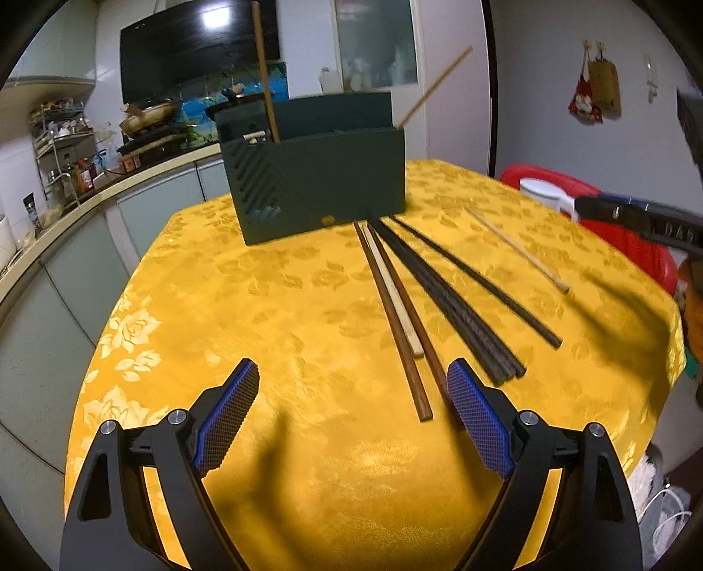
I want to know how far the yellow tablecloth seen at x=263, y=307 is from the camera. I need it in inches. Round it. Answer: 8
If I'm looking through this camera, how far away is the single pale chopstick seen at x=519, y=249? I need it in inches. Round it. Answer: 10
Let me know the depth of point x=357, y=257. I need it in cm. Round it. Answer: 26
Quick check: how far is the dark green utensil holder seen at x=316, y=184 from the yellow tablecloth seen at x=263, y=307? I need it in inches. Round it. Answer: 6
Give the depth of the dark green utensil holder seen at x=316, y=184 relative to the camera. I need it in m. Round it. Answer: 0.29
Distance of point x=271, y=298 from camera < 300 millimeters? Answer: yes
